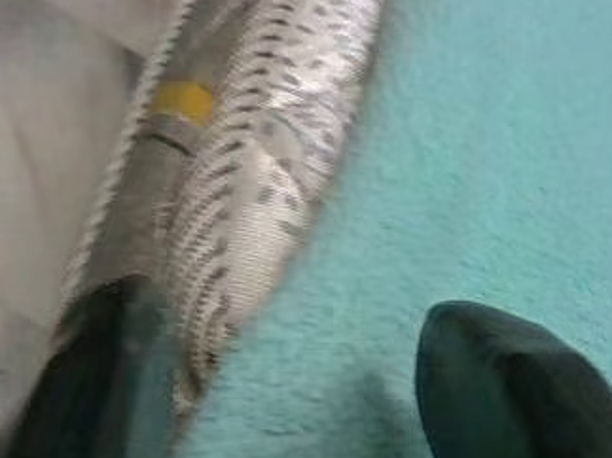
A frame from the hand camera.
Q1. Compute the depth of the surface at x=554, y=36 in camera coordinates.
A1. 20.2 centimetres

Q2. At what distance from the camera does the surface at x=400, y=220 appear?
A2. 13.6 centimetres

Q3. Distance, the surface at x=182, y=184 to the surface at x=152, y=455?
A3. 8.4 centimetres

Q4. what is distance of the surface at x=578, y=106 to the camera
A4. 18.4 centimetres

